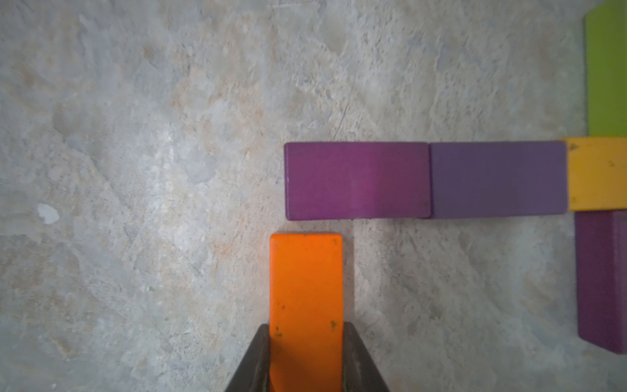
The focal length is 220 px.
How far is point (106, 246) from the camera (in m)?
0.100
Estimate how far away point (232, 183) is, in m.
0.104
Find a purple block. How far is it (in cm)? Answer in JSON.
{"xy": [345, 180], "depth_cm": 9.1}
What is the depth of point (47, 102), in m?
0.100
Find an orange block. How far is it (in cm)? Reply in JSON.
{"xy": [301, 271], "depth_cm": 8.6}
